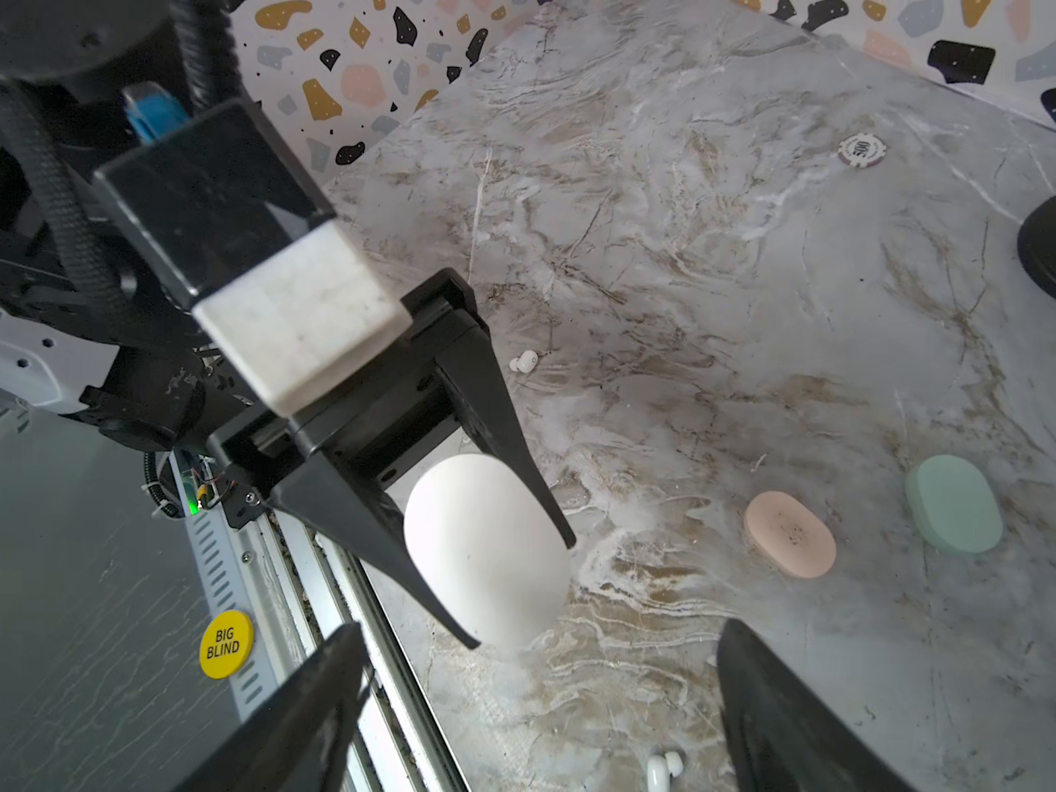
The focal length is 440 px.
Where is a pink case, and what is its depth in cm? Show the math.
Location: (789, 535)
Edge pixels: (770, 558), (811, 511)
Size in pixels = √((811 − 770)² + (558 − 511)²) = 62 px
True size ≈ 4.2 cm
Depth = focal length × true size / size in pixels = 440 × 4.2 / 62 = 29.8 cm
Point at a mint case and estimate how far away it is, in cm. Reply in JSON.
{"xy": [954, 503], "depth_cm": 28.9}
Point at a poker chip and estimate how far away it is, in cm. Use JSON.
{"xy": [863, 149], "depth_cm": 43.1}
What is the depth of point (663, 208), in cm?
46.3
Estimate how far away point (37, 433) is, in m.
0.559
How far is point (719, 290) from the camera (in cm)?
41.3
